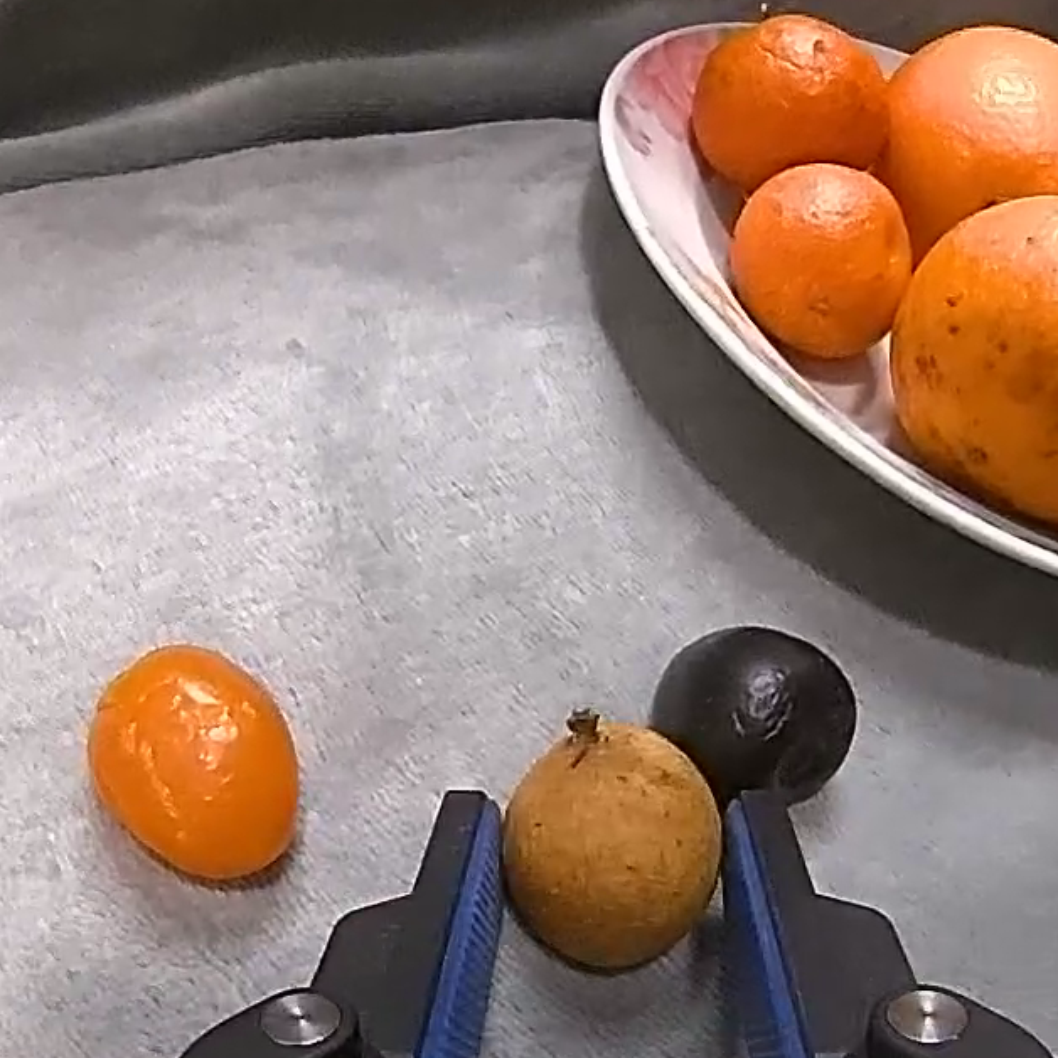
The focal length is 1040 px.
Any idea how wide the brown round fruit at pixel (610, 822) is, in m? Answer in JSON. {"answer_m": 0.026}
